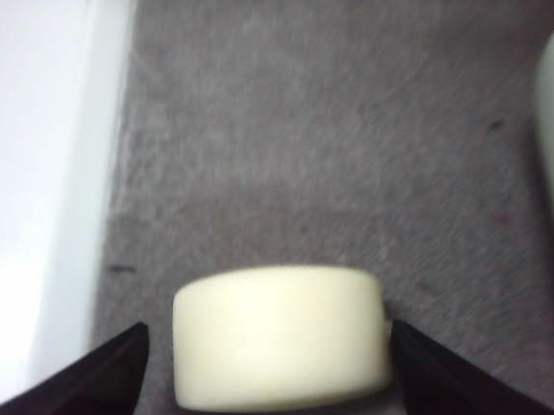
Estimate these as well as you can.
How much must you move, and which ways, to put your fingers on the smooth block bun located at x=280, y=335?
Answer:
Right 0.2 cm, up 0.9 cm, back 1.2 cm.
